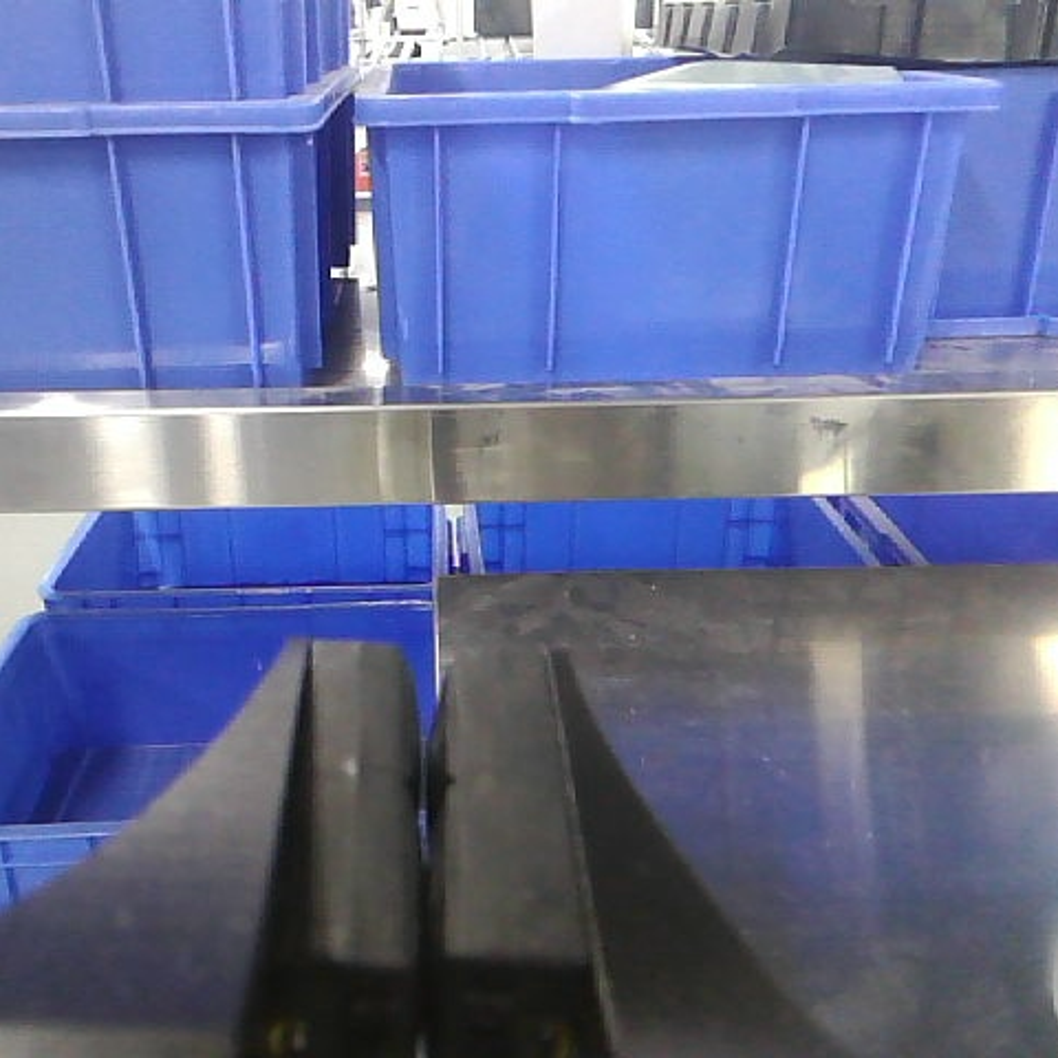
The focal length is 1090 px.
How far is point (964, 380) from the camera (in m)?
0.617
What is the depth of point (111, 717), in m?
1.127
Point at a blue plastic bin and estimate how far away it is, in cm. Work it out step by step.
Location: (580, 232)
Opposite edges: (375, 225), (946, 212)
Size in pixels = √((946 - 375)² + (225 - 212)²) = 571 px
True size ≈ 32.1 cm
Depth = focal length · true size / size in pixels = 1090 · 32.1 / 571 = 61.3 cm
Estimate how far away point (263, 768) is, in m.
0.090
